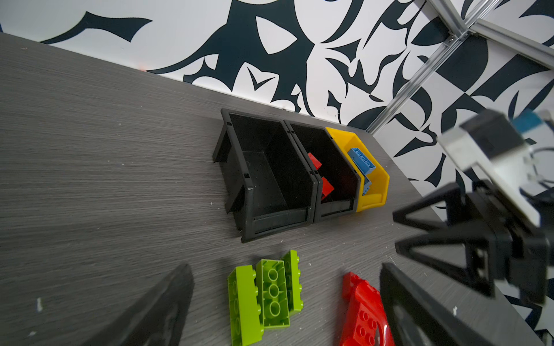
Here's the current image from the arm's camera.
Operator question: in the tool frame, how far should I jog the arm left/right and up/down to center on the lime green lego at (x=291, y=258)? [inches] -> right: 0.5 in, down: 4.9 in
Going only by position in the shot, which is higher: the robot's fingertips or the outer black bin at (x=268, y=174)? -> the outer black bin at (x=268, y=174)
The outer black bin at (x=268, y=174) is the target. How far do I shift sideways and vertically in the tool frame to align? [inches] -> left: 1.0 in, down: 3.7 in
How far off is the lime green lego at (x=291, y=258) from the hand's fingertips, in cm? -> 16.5 cm
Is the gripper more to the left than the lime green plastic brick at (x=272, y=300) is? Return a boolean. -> false
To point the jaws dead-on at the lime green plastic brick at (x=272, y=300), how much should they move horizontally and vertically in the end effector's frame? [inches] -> left: 0.4 in, down: 5.3 in
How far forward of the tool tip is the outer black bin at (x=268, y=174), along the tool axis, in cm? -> 26.2 cm
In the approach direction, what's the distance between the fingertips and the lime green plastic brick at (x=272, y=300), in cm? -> 6.7 cm
